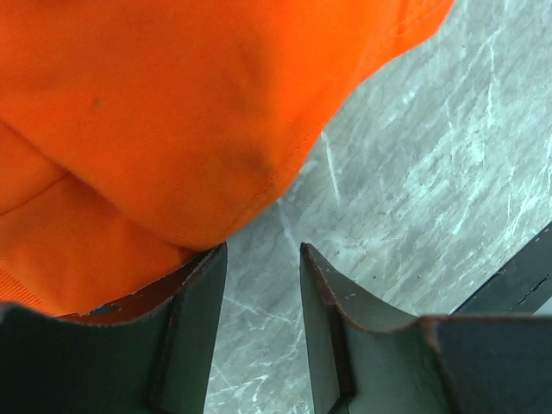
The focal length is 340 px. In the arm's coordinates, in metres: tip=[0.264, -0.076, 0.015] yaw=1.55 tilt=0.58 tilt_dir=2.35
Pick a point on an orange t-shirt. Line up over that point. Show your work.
Orange t-shirt: pixel (173, 103)
Spot straight below the gripper: (253, 237)
Offset right in the image ≈ -0.030 m
Offset up in the image ≈ 0.065 m
Image right, in the arm's axes = (cos(yaw), sin(yaw)) = (cos(1.55), sin(1.55)) = (0.021, 1.000)
Image up, in the arm's axes = (-sin(yaw), cos(yaw)) = (-1.000, 0.021)
Move = offset right * image right + offset up * image up = -0.030 * (0.021, 1.000) + 0.065 * (-1.000, 0.021) = (-0.066, -0.029) m
Target = tip + move = (0.264, -0.076) + (-0.066, -0.029) = (0.198, -0.105) m
Length of the move = sqrt((-0.066)^2 + (-0.029)^2) = 0.072 m
Lined up already (within 0.02 m)? 0.072 >= 0.02, so no
